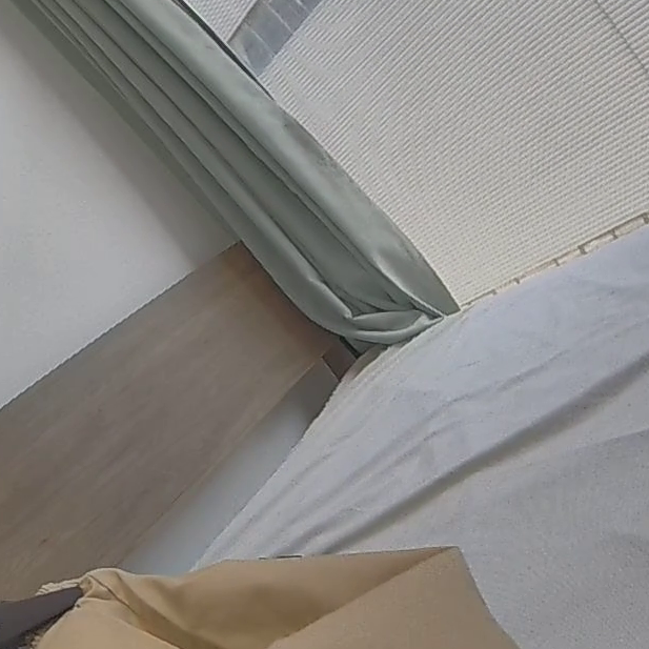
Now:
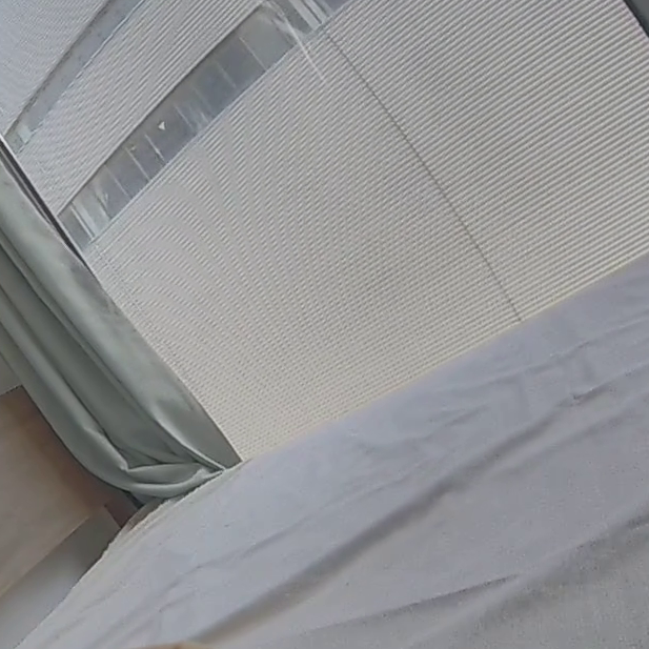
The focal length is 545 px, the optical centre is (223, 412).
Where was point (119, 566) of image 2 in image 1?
[352, 409]
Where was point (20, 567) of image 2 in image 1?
[257, 412]
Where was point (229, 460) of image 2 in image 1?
[448, 306]
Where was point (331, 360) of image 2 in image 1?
[554, 206]
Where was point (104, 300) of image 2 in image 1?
[321, 153]
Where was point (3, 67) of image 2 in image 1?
out of view
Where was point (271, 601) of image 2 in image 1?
[551, 422]
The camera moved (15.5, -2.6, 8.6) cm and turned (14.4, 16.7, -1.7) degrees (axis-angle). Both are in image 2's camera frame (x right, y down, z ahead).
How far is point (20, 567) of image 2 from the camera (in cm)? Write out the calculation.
Same point in image 1: (257, 412)
Lens distortion: too large to triangulate
Estimated depth ≈ 116.9 cm
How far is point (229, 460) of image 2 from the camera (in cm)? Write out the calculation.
Same point in image 1: (448, 306)
Lens distortion: too large to triangulate
Estimated depth ≈ 138.4 cm
